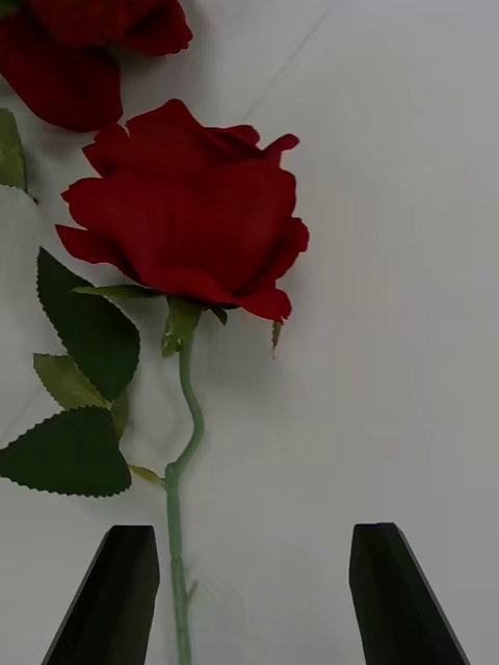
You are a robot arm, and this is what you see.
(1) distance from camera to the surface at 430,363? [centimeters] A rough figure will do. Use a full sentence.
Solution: The distance between the lens and the surface at 430,363 is 19 centimeters.
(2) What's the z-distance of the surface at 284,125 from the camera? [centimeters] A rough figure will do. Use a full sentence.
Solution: The surface at 284,125 has a depth from the camera of 19 centimeters.
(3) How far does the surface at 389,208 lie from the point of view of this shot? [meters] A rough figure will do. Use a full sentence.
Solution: Seen from the camera, the surface at 389,208 lies at a depth of 0.19 meters.
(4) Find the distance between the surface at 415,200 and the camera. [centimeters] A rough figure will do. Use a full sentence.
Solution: The surface at 415,200 lies at roughly 19 centimeters from the camera.
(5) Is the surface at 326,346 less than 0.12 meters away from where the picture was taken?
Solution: no
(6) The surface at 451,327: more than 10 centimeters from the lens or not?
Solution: yes
